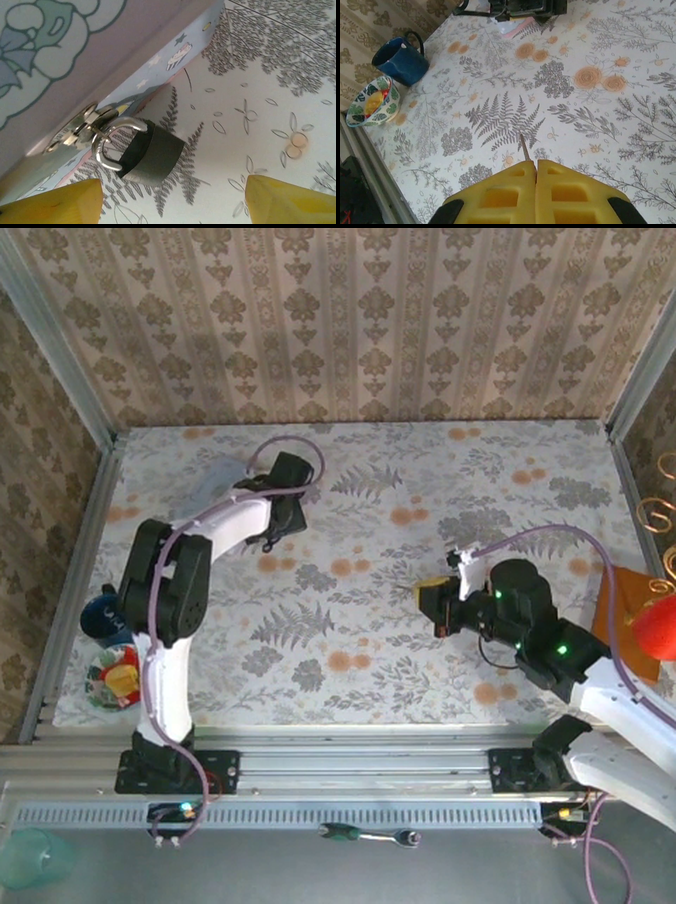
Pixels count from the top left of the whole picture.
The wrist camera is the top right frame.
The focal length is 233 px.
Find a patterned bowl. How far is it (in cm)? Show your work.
Pixel: (373, 101)
Endpoints: (346, 117), (397, 91)
Apparent size = sqrt((397 - 346)^2 + (117 - 91)^2) = 57 px
Real size ≈ 12.0 cm
Distance from the camera = focal length * real size / apparent size = 233 * 12.0 / 57 = 49.1 cm
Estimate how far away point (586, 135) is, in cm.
30.0
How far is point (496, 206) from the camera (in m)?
0.074
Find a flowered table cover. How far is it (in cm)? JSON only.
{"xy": [637, 90], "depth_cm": 30.6}
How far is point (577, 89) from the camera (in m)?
0.348
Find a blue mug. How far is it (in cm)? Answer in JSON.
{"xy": [398, 60], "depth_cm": 49.4}
